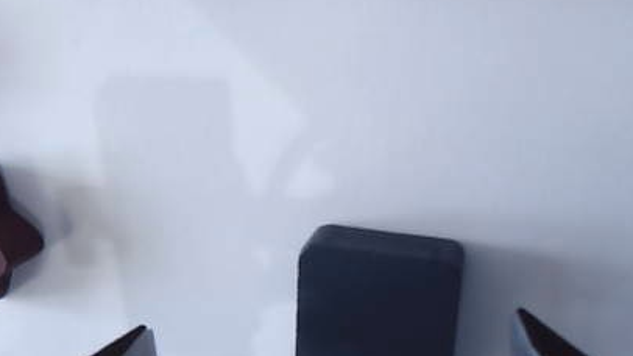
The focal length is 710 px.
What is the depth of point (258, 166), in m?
0.142
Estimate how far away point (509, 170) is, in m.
0.134
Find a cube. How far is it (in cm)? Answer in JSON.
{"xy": [376, 313], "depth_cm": 13.5}
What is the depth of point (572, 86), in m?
0.127
